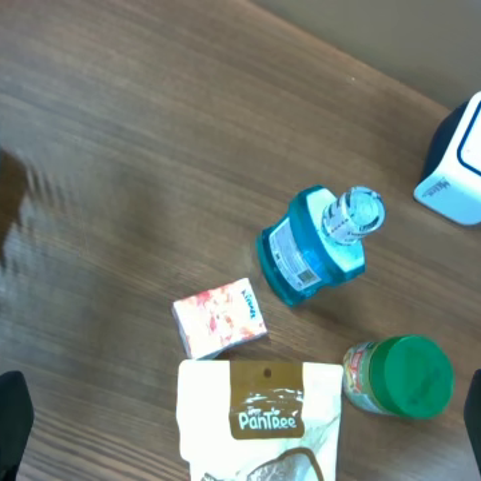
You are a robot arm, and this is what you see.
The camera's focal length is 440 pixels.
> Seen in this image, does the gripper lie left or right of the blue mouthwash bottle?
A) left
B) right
A
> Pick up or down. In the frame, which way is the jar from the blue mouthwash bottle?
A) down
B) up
A
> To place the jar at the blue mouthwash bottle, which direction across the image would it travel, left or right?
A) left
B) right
A
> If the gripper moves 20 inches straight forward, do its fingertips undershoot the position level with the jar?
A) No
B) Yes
A
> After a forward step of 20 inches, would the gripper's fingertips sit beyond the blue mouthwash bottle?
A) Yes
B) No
A
